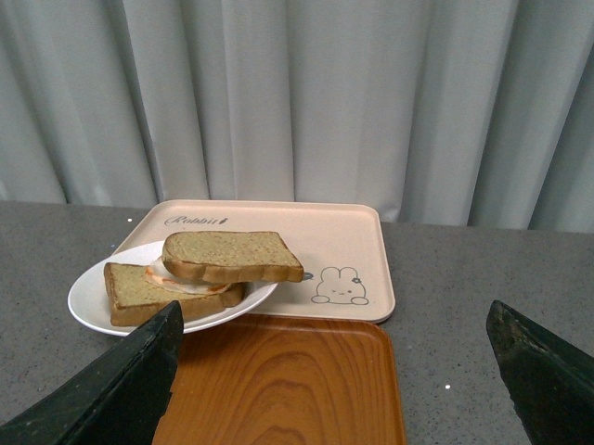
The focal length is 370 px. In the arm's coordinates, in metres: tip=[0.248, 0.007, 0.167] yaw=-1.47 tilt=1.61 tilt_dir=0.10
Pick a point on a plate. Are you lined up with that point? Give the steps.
Plate: at (87, 296)
Going straight down, the gripper lands: below the image
Offset right in the image ≈ -0.240 m
Offset up in the image ≈ 0.237 m
Image right, in the arm's axes = (cos(yaw), sin(yaw)) = (cos(-1.47), sin(-1.47)) = (0.101, -0.995)
Image up, in the arm's axes = (-sin(yaw), cos(yaw)) = (0.995, 0.101)
Move = offset right * image right + offset up * image up = -0.240 * (0.101, -0.995) + 0.237 * (0.995, 0.101) = (0.212, 0.263) m
Goal = tip + move = (0.248, 0.007) + (0.212, 0.263) = (0.460, 0.270) m
Length of the move = sqrt(0.212^2 + 0.263^2) = 0.338 m
Lined up (within 0.02 m)? 0.338 >= 0.02, so no
